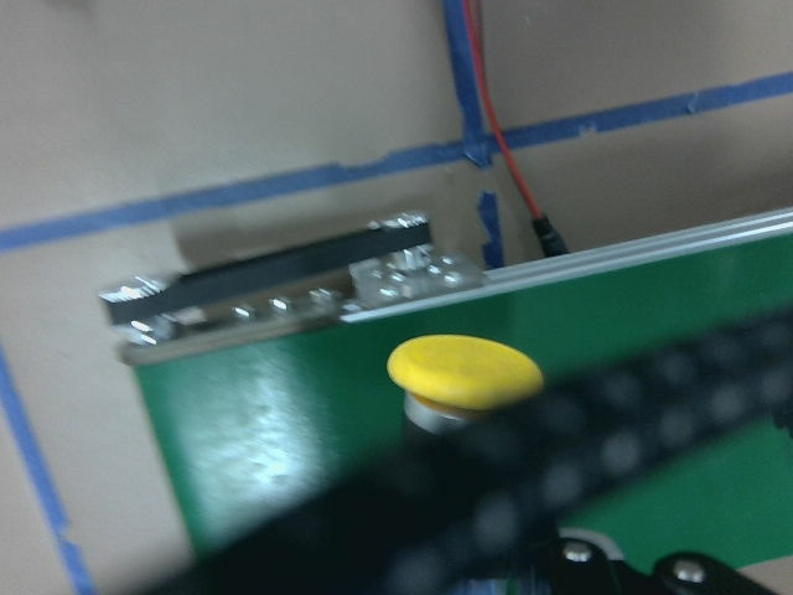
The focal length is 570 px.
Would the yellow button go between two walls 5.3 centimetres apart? yep
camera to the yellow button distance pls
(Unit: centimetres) 16.6 centimetres
